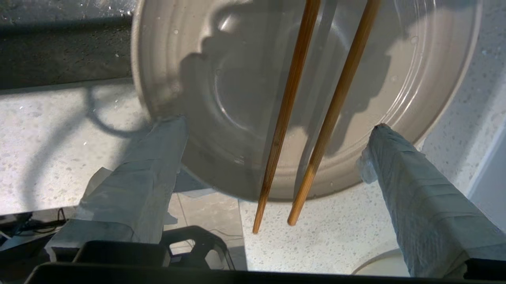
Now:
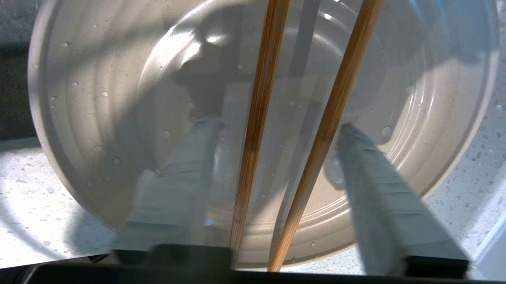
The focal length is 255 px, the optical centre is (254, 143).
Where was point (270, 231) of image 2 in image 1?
[294, 173]
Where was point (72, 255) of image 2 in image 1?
hidden
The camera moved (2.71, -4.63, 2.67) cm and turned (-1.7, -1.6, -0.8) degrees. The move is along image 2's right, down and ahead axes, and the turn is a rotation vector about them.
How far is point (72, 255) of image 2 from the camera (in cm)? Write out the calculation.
Match in image 1: hidden, so can't triangulate
Depth by eye ~ 17.7 cm
